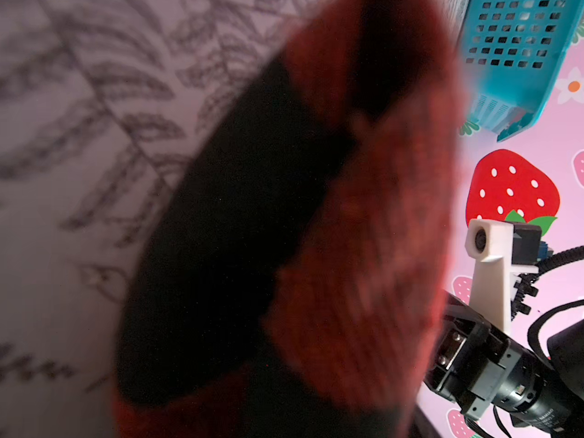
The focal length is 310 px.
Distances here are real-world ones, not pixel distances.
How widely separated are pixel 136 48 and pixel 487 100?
433 mm

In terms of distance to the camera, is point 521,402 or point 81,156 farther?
point 521,402

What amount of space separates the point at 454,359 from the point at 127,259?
0.784 ft

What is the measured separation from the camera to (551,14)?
0.291 m

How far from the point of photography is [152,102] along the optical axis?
4.7cm

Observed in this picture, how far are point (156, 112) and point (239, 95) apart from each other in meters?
0.019

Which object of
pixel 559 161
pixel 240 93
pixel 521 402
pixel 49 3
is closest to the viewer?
pixel 49 3

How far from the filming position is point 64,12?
3.6 centimetres

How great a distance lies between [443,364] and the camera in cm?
21.6

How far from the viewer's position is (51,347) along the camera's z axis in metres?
0.044

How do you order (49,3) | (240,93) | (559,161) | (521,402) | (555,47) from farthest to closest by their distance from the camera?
(559,161), (555,47), (521,402), (240,93), (49,3)

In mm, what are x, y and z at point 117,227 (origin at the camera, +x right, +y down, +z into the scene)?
(-25, 1, 47)

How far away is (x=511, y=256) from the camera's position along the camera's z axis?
0.697 ft

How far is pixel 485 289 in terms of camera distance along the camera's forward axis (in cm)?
22.9

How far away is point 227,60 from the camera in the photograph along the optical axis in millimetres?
57

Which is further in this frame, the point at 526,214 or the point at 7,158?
the point at 526,214

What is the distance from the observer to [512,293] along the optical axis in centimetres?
22.8

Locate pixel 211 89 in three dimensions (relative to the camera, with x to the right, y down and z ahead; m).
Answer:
(-0.014, -0.021, 0.056)

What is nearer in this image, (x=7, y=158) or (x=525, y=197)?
(x=7, y=158)

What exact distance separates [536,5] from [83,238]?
1.395 feet

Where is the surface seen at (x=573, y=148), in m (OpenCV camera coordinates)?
(0.520, -0.122, 0.528)

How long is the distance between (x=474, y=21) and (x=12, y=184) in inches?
17.09

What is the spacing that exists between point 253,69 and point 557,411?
31.4cm
